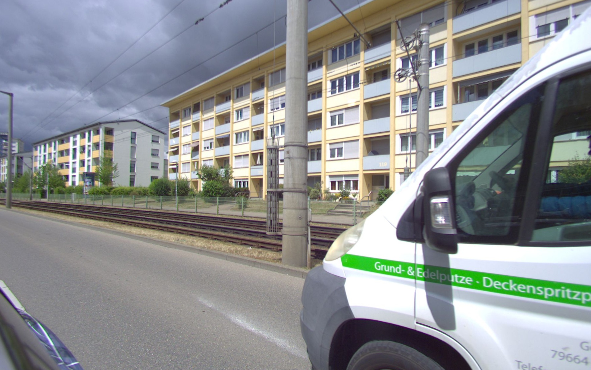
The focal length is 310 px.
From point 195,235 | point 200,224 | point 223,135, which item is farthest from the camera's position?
point 223,135

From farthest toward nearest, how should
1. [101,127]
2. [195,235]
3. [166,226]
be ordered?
[101,127]
[166,226]
[195,235]

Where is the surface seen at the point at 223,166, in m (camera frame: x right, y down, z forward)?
(-7.19, -1.76, 33.00)

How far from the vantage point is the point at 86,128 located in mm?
58968

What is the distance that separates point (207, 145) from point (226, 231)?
1185 inches

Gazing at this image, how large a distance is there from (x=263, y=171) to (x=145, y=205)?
42.2 ft

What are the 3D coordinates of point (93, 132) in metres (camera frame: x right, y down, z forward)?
(-37.27, -9.48, 58.02)

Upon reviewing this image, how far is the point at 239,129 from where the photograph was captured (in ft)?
115

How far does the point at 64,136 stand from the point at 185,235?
243 feet

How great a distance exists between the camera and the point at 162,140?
64.6 metres

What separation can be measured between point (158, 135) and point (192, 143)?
25.3 metres

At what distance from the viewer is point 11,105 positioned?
26.2 m

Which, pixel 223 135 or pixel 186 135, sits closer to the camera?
pixel 223 135

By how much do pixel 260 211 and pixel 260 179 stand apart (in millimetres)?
13086

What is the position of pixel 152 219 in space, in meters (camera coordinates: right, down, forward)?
(-7.37, 1.85, 16.35)

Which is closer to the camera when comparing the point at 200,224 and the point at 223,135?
the point at 200,224

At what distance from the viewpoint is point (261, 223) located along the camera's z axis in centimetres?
1527

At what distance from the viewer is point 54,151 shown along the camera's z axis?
71647 millimetres

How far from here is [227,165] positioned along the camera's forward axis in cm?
3288

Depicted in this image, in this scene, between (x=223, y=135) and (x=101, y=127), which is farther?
(x=101, y=127)

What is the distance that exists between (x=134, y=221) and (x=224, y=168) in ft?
57.2

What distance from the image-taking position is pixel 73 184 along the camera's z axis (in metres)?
63.4

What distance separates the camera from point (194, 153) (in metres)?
42.4
